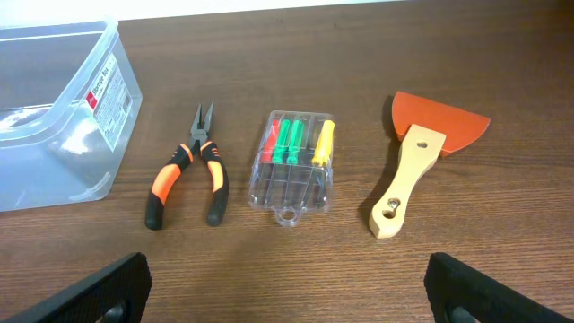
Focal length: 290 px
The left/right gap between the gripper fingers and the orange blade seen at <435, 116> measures sixteen centimetres right.
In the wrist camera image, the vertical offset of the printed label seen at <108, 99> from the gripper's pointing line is one centimetre up.
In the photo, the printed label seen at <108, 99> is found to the left of the gripper.
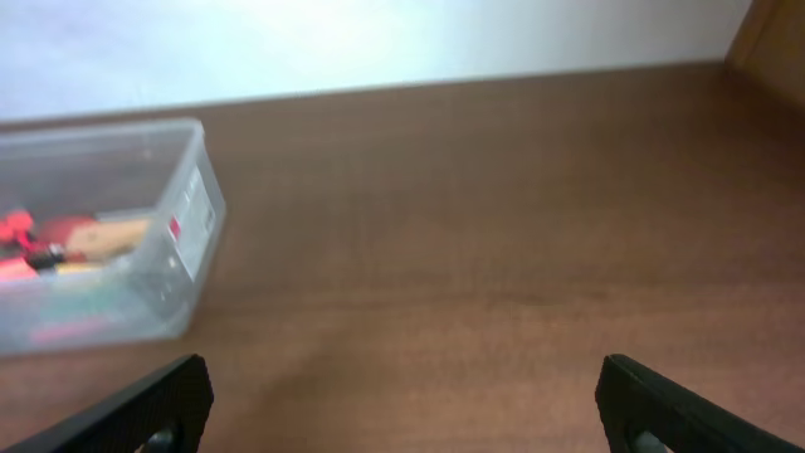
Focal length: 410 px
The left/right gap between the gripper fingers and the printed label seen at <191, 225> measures seventeen centimetres left.
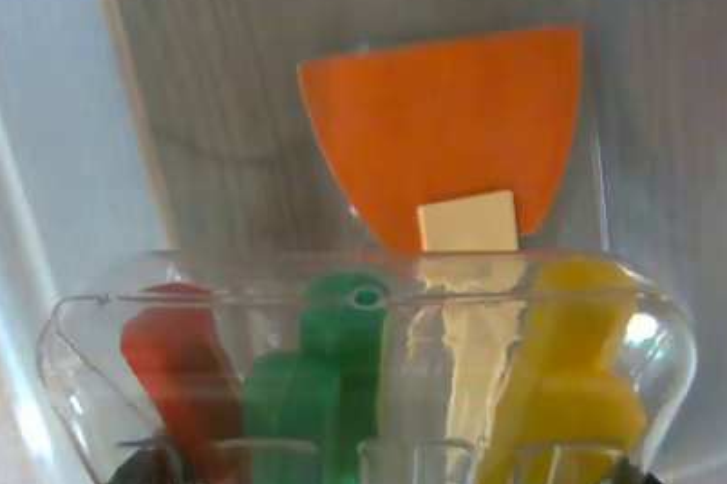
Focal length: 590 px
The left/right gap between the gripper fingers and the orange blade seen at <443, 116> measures three centimetres right.
